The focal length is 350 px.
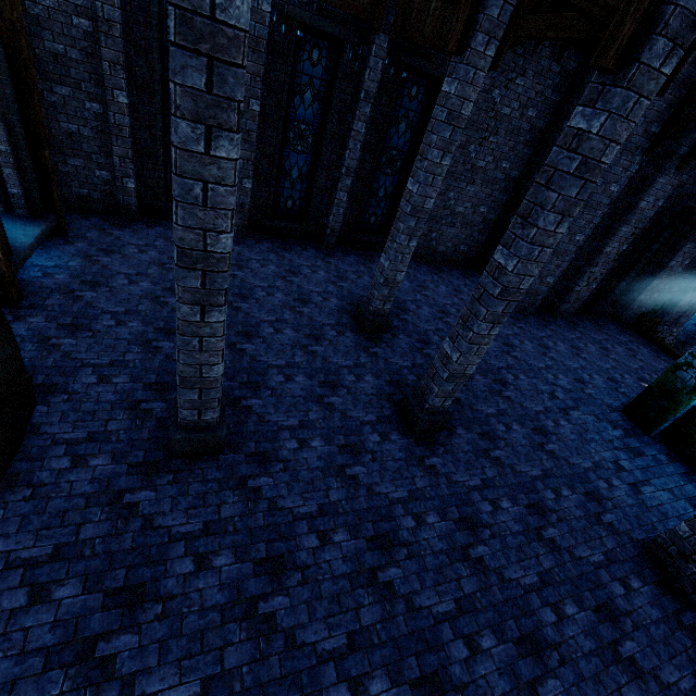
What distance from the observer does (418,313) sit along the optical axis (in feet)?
33.7

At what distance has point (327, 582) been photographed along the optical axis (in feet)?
13.9

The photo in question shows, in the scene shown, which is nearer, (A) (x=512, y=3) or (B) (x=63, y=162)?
(A) (x=512, y=3)

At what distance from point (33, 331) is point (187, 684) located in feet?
19.1

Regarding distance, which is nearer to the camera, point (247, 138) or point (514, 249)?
point (514, 249)

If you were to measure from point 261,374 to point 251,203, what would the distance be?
6601mm

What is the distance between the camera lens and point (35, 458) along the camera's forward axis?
14.5 ft

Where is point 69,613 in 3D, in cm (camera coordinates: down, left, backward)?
(262, 274, -342)

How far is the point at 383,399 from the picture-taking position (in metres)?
7.02

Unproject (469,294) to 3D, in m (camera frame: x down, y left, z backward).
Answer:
(-1.93, -4.36, -12.50)

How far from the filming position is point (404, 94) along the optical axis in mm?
10188

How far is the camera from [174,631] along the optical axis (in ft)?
11.6

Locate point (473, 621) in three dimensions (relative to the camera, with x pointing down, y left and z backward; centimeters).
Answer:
(343, -157, -436)

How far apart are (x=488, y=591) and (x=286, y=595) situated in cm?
273

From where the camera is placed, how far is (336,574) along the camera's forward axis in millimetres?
4344

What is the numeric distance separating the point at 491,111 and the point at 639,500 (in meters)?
11.1

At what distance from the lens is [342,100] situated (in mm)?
9656

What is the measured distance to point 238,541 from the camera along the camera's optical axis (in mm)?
4332

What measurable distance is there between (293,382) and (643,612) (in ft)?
21.2

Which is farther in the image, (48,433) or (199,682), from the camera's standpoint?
(48,433)

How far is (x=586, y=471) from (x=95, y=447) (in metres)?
8.67

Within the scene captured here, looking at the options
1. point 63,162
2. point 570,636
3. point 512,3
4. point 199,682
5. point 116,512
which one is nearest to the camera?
point 199,682

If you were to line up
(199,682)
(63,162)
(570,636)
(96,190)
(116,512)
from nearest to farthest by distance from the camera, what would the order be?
(199,682), (116,512), (570,636), (63,162), (96,190)
